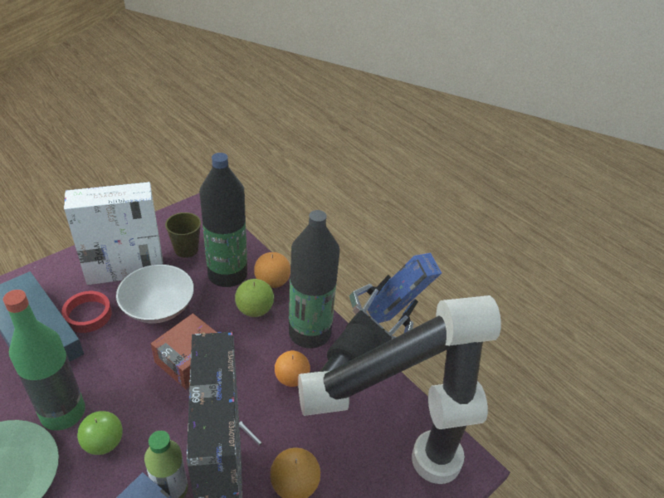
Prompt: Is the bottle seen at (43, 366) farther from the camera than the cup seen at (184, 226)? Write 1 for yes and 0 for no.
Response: 0

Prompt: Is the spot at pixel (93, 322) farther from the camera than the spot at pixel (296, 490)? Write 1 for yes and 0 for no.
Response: 1

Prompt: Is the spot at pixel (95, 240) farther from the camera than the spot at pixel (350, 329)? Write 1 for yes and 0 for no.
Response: 1

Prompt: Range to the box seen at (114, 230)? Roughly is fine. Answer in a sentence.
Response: From the viewpoint of this photo, the box seen at (114, 230) is 123 cm away.

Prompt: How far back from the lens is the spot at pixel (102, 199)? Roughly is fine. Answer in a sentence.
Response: The distance from the camera to the spot at pixel (102, 199) comes out to 119 cm.

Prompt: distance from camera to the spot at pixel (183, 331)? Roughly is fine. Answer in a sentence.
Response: From the look of it, the spot at pixel (183, 331) is 116 cm from the camera.

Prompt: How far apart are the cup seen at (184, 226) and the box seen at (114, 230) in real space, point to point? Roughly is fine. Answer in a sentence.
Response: The distance from the cup seen at (184, 226) to the box seen at (114, 230) is 20 cm.

